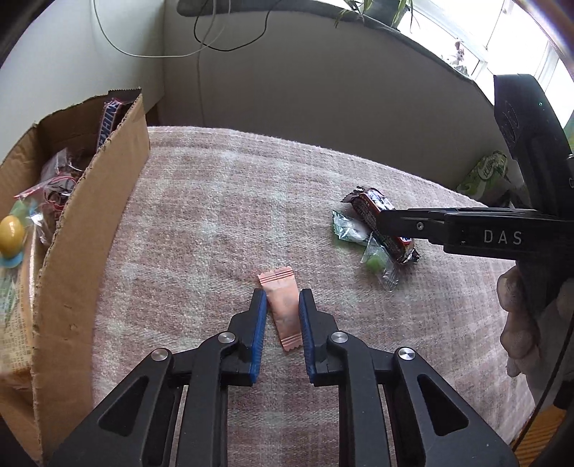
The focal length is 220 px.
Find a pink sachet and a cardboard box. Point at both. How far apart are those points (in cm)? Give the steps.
Pink sachet: at (283, 306), depth: about 11.8 cm
Cardboard box: at (93, 230), depth: about 9.0 cm
Gap across the image: about 11.4 cm
Depth gap = 11.8 - 9.0 = 2.8 cm
Distance = sqrt(gap across the image^2 + depth gap^2) = sqrt(11.4^2 + 2.8^2) = 11.7 cm
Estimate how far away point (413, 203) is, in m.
0.208
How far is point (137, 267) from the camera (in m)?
0.118
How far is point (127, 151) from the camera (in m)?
0.117
